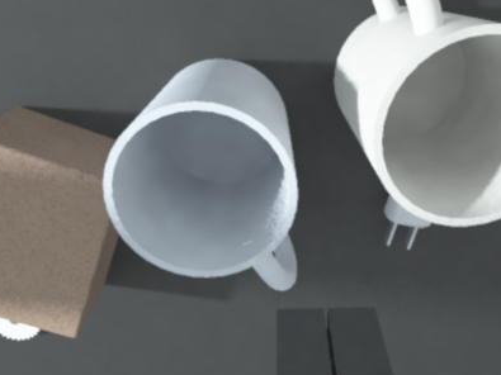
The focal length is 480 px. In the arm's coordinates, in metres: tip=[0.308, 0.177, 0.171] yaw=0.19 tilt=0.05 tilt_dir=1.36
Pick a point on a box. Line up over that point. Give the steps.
Box: at (31, 222)
Going straight down, the gripper lands at: (291, 135)
Gap right in the picture ~ -0.126 m
Gap up in the picture ~ -0.024 m
Picture right, in the arm's axes = (cos(yaw), sin(yaw)) = (cos(0.19), sin(0.19)) = (0.982, 0.189)
Picture up, in the arm's axes = (-sin(yaw), cos(yaw)) = (-0.189, 0.982)
Move = gap right * picture right + gap up * picture up = -0.126 * (0.982, 0.189) + (-0.024) * (-0.189, 0.982) = (-0.119, -0.047) m
Goal = tip + move = (0.308, 0.177) + (-0.119, -0.047) = (0.189, 0.130) m
Distance to move = sqrt((-0.119)**2 + (-0.047)**2) = 0.128 m
Lined up already (within 0.02 m)? 0.128 >= 0.02, so no
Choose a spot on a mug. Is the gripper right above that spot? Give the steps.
Mug: at (208, 176)
Going straight down, the gripper lands at: (291, 135)
Gap right in the picture ~ -0.047 m
Gap up in the picture ~ -0.022 m
Picture right, in the arm's axes = (cos(yaw), sin(yaw)) = (cos(0.19), sin(0.19)) = (0.982, 0.189)
Picture up, in the arm's axes = (-sin(yaw), cos(yaw)) = (-0.189, 0.982)
Move = gap right * picture right + gap up * picture up = -0.047 * (0.982, 0.189) + (-0.022) * (-0.189, 0.982) = (-0.042, -0.030) m
Goal = tip + move = (0.308, 0.177) + (-0.042, -0.030) = (0.266, 0.147) m
Distance to move = sqrt((-0.042)**2 + (-0.030)**2) = 0.052 m
Lined up (within 0.02 m)? 0.052 >= 0.02, so no
